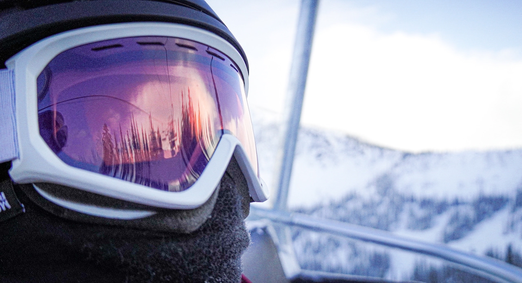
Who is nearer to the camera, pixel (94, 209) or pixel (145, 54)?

Pixel (94, 209).

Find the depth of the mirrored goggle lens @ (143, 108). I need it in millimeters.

Close to 245 millimetres.

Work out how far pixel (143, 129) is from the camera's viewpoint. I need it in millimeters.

Depth: 239 millimetres.

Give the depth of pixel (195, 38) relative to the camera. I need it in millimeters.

About 275 millimetres.

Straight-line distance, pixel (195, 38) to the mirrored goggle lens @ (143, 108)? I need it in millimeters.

Best guess: 66 millimetres.

